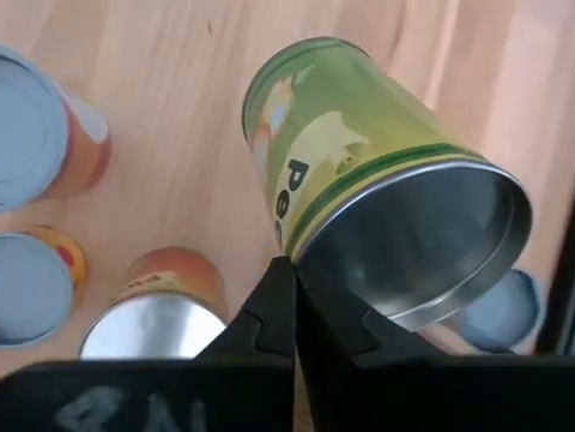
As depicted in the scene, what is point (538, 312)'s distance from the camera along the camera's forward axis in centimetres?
29.4

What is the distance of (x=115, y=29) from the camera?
0.223m

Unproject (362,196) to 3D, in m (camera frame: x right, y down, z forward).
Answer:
(0.017, -0.005, 0.094)

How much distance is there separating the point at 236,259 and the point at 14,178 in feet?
0.449

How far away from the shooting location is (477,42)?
327mm

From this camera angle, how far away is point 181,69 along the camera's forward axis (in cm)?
23.4

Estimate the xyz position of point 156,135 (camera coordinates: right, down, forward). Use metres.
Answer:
(-0.081, -0.050, 0.234)

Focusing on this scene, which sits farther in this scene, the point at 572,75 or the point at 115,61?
the point at 572,75

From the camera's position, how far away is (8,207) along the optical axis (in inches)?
5.67

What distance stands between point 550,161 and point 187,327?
344mm

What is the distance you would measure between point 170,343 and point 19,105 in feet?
0.371

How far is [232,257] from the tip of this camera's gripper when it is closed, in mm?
147

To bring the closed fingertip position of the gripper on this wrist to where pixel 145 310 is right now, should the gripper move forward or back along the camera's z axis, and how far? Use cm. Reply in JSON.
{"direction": "forward", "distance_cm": 3.8}

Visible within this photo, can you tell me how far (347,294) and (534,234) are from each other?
1.116 ft

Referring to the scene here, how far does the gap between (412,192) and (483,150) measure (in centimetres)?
25.0

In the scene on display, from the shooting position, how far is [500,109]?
33.8 centimetres

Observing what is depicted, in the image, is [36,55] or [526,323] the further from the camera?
[526,323]

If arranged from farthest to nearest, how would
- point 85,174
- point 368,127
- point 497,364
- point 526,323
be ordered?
point 526,323
point 85,174
point 368,127
point 497,364

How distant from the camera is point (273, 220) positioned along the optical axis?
0.397ft

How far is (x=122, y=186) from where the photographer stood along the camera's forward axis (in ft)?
0.761

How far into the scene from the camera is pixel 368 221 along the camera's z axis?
0.128 m

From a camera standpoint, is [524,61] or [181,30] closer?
[181,30]

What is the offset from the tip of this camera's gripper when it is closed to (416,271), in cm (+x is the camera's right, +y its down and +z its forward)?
(4.3, 0.0, 2.7)

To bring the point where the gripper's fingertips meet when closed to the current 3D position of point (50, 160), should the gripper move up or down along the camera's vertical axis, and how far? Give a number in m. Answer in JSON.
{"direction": "up", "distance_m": 0.041}

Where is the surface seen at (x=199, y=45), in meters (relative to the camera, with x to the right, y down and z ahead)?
(-0.054, -0.105, 0.235)

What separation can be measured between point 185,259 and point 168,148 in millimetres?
73

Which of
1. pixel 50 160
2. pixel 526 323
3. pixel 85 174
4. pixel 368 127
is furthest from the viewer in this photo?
pixel 526 323
